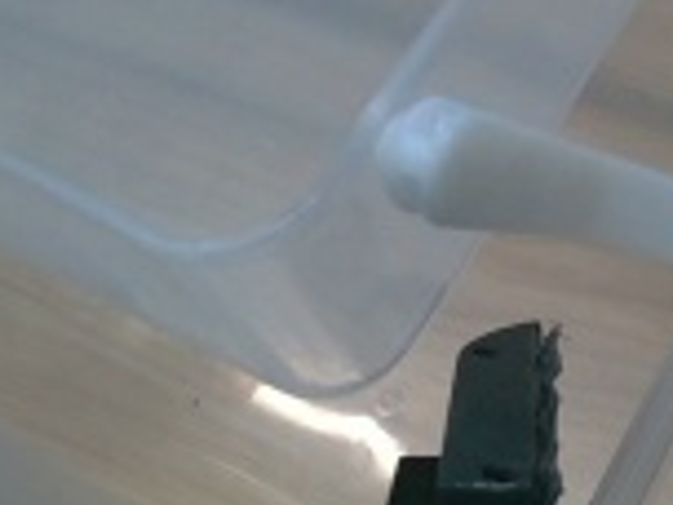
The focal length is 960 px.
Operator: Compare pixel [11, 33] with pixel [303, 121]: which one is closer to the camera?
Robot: pixel [303, 121]
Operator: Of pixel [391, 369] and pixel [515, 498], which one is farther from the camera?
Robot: pixel [391, 369]
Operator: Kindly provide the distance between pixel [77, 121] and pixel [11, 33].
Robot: 1.9 inches
